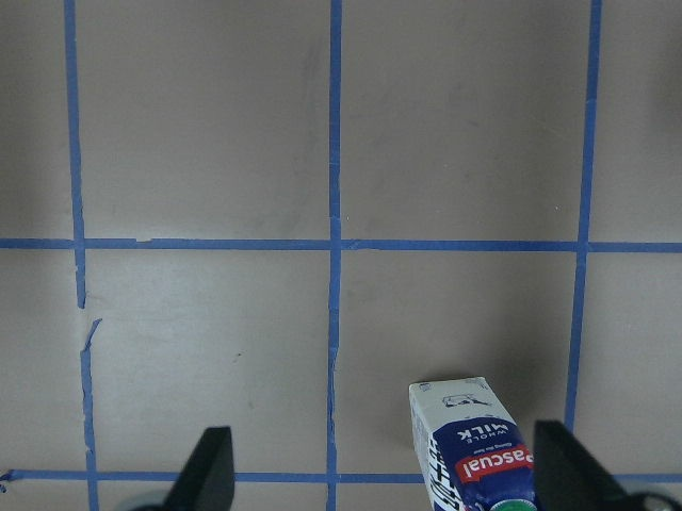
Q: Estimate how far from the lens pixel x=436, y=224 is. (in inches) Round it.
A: 19in
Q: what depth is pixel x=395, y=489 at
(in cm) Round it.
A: 50cm
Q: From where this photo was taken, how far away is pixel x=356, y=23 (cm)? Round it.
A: 45cm
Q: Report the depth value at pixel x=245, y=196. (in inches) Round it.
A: 18in
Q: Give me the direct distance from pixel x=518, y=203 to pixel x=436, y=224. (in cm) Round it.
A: 8cm
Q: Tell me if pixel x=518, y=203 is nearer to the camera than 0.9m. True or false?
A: true
